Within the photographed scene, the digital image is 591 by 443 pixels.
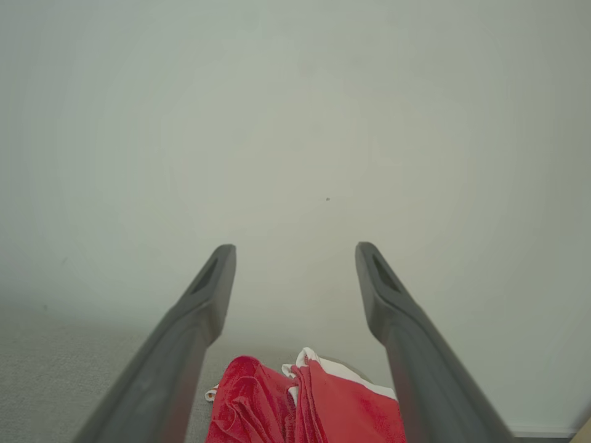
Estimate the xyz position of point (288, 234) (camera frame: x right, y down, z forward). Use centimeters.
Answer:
(-1.1, 2.2, 51.5)

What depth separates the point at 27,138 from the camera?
0.439 meters

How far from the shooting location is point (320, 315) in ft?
1.854

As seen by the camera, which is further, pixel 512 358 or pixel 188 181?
pixel 512 358

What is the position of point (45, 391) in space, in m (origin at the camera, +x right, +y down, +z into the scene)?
(-0.232, 0.158, 0.267)

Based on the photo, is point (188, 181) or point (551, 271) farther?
point (551, 271)

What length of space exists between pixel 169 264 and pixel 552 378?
0.919 m

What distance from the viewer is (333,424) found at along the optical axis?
0.240 m

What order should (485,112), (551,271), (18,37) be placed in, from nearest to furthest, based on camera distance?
(18,37) < (485,112) < (551,271)

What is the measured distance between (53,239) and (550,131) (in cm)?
83.9

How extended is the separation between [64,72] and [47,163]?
0.130m

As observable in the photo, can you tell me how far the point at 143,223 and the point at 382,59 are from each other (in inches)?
17.37

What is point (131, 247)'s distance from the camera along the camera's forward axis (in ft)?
1.625

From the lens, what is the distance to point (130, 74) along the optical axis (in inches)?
16.95

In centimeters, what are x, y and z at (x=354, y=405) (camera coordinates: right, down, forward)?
(5.7, 17.9, 27.8)

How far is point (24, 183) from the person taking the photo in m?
0.454

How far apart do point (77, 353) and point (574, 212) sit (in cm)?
82.7

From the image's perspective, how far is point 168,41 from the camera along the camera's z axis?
0.423m

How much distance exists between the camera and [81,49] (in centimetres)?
41.7

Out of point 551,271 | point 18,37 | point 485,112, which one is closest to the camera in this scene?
point 18,37

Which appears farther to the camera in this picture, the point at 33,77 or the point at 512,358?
the point at 512,358

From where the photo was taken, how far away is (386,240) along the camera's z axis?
532 millimetres

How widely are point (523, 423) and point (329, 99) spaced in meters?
0.922
